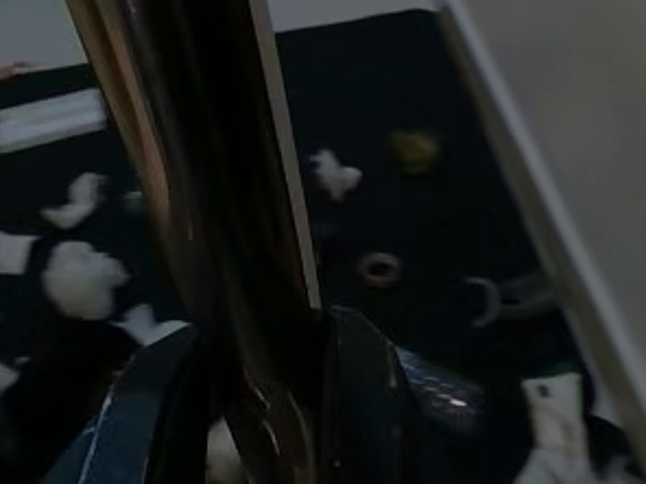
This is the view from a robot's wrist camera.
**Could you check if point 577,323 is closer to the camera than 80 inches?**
Yep.

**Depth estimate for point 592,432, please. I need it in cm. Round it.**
91 centimeters.

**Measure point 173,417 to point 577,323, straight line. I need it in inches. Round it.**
38 inches.

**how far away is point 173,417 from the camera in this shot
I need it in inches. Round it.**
3 inches.

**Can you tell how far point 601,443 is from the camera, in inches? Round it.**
35 inches.

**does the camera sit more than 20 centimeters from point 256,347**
Nope.

